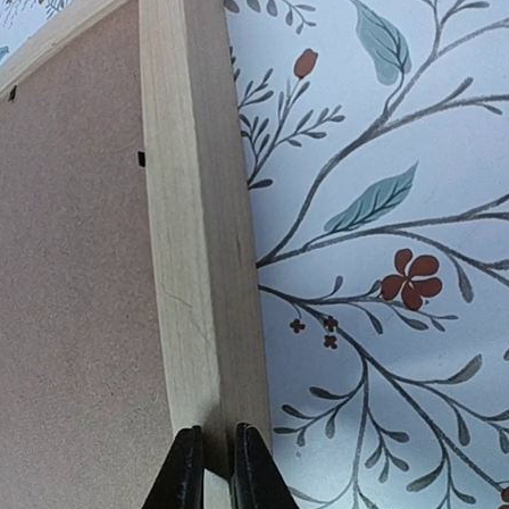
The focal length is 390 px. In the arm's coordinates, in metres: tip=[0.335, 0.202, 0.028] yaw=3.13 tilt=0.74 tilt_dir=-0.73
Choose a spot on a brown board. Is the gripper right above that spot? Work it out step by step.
Brown board: pixel (35, 293)
Going straight down, the gripper lands at: (248, 422)
Offset right in the picture ≈ -0.101 m
Offset up in the picture ≈ 0.034 m
Picture right, in the arm's axes = (cos(yaw), sin(yaw)) = (cos(3.13), sin(3.13)) = (-1.000, 0.012)
Picture up, in the arm's axes = (-sin(yaw), cos(yaw)) = (-0.012, -1.000)
Move = offset right × picture right + offset up × picture up = -0.101 × (-1.000, 0.012) + 0.034 × (-0.012, -1.000) = (0.101, -0.035) m
Target = tip + move = (0.335, 0.202) + (0.101, -0.035) = (0.436, 0.167) m
Length of the move = √(0.101² + (-0.035)²) = 0.107 m
Lined up (within 0.02 m)? 0.107 ≥ 0.02, so no
